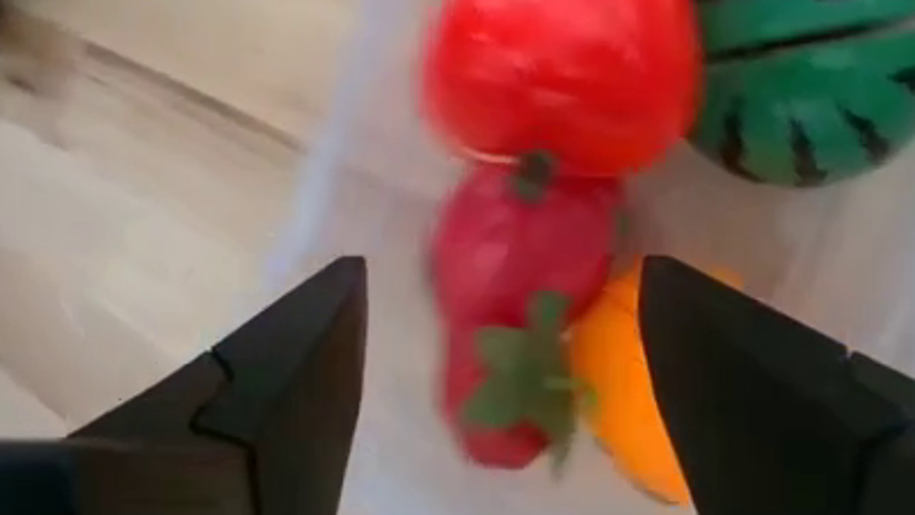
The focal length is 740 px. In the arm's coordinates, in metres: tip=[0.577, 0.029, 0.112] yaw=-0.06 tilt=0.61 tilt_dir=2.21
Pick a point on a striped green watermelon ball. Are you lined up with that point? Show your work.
Striped green watermelon ball: pixel (824, 40)
Where the gripper would land if lowered vertically: (617, 265)
Offset right in the picture ≈ 0.044 m
Offset up in the picture ≈ 0.044 m
Picture right, in the arm's axes = (cos(yaw), sin(yaw)) = (cos(-0.06), sin(-0.06)) = (0.998, -0.060)
Picture up, in the arm's axes = (-sin(yaw), cos(yaw)) = (0.060, 0.998)
Move = offset right * picture right + offset up * picture up = 0.044 * (0.998, -0.060) + 0.044 * (0.060, 0.998) = (0.047, 0.041) m
Goal = tip + move = (0.577, 0.029) + (0.047, 0.041) = (0.624, 0.070) m
Distance to move = sqrt(0.047^2 + 0.041^2) = 0.062 m
Lined up (within 0.02 m)? 0.062 >= 0.02, so no
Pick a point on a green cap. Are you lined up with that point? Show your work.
Green cap: pixel (520, 371)
Where the gripper would land if lowered vertically: (617, 265)
Offset right in the picture ≈ -0.016 m
Offset up in the picture ≈ -0.022 m
Picture right, in the arm's axes = (cos(yaw), sin(yaw)) = (cos(-0.06), sin(-0.06)) = (0.998, -0.060)
Picture up, in the arm's axes = (-sin(yaw), cos(yaw)) = (0.060, 0.998)
Move = offset right * picture right + offset up * picture up = -0.016 * (0.998, -0.060) + (-0.022) * (0.060, 0.998) = (-0.017, -0.021) m
Goal = tip + move = (0.577, 0.029) + (-0.017, -0.021) = (0.560, 0.008) m
Distance to move = sqrt((-0.017)^2 + (-0.021)^2) = 0.027 m
Lined up (within 0.02 m)? 0.027 >= 0.02, so no
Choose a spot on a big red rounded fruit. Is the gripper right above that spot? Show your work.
Big red rounded fruit: pixel (566, 30)
Where the gripper would land if lowered vertically: (617, 265)
Offset right in the picture ≈ 0.000 m
Offset up in the picture ≈ 0.044 m
Picture right, in the arm's axes = (cos(yaw), sin(yaw)) = (cos(-0.06), sin(-0.06)) = (0.998, -0.060)
Picture up, in the arm's axes = (-sin(yaw), cos(yaw)) = (0.060, 0.998)
Move = offset right * picture right + offset up * picture up = 0.000 * (0.998, -0.060) + 0.044 * (0.060, 0.998) = (0.003, 0.044) m
Goal = tip + move = (0.577, 0.029) + (0.003, 0.044) = (0.580, 0.073) m
Distance to move = sqrt(0.003^2 + 0.044^2) = 0.044 m
Lined up (within 0.02 m)? 0.044 >= 0.02, so no
